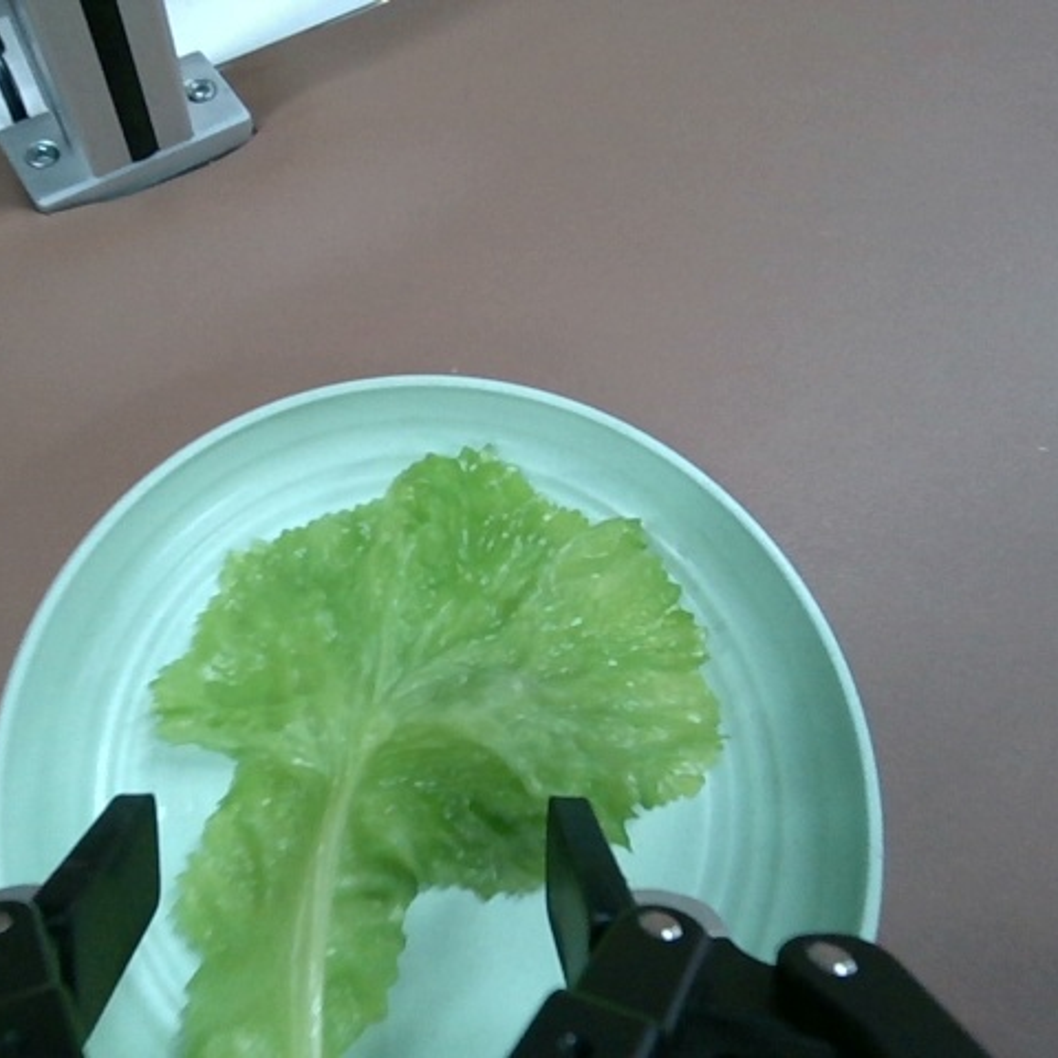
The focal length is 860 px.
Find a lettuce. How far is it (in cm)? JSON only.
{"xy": [441, 686], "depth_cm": 19.3}
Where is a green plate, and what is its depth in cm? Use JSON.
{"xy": [89, 642], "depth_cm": 20.8}
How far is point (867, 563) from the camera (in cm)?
23.8
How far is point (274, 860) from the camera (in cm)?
18.6
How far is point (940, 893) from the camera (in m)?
0.203
